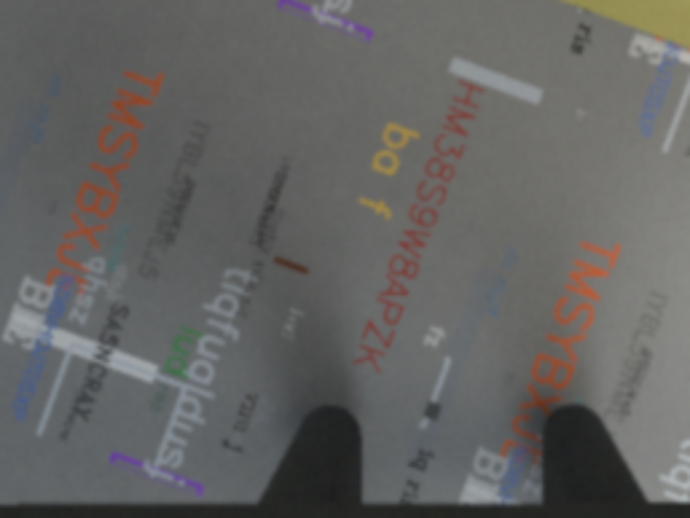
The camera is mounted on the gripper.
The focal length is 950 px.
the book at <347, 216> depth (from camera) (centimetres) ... 17
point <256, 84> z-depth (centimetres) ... 17
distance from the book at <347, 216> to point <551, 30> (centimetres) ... 5
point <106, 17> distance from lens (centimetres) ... 17
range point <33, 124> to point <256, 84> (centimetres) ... 4
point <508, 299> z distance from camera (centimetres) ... 17
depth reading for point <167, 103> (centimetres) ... 17
